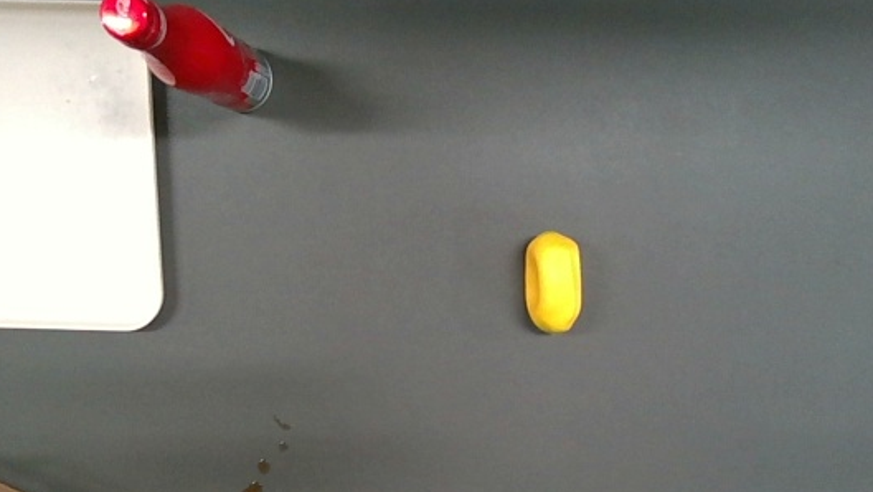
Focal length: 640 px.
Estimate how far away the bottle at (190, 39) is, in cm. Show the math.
Physical size ≈ 5.0 cm
Edges: (162, 80), (207, 17)
Size in the image = √((207 - 162)² + (80 - 17)²) = 77 px
Distance from the camera = focal length × physical size / size in the image = 640 × 5.0 / 77 = 41.6 cm
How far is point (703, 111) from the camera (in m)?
0.52
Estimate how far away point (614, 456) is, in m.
0.57
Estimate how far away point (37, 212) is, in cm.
53.2
